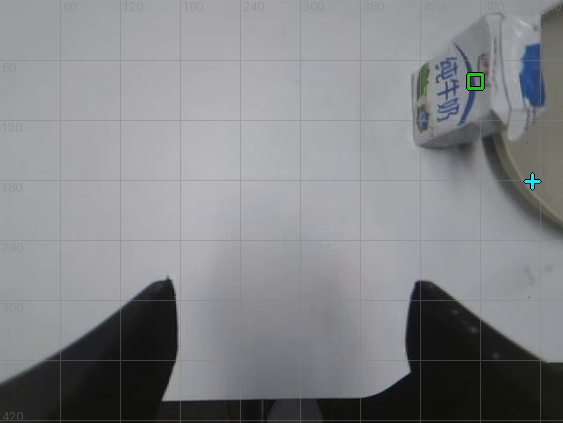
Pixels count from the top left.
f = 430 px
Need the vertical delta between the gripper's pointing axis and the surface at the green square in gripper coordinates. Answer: 4.5cm up
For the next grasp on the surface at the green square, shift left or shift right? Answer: Right
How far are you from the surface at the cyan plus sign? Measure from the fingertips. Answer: About 31.3cm
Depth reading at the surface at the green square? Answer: About 28.1cm
